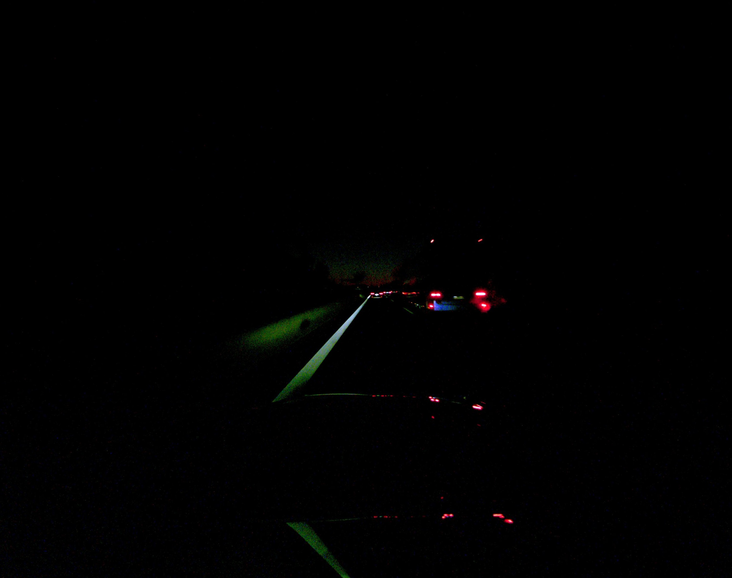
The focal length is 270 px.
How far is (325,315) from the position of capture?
44.8 feet

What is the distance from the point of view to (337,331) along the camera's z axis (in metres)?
9.82

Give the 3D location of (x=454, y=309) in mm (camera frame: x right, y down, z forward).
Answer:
(3630, 933, 11876)

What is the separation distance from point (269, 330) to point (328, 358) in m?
1.84

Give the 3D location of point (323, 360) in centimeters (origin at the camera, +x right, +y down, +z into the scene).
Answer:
(-100, 153, 577)

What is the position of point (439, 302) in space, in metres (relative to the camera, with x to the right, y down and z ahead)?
(2.97, 0.62, 11.86)

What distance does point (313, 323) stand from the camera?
11019 mm

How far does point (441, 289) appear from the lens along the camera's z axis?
11877 millimetres

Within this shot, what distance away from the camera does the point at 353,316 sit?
15265 millimetres

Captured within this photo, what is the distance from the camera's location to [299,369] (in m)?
5.10

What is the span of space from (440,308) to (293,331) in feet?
21.3

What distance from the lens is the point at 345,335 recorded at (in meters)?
8.98

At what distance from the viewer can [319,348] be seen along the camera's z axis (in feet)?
22.7

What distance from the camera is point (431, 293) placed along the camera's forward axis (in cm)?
1321
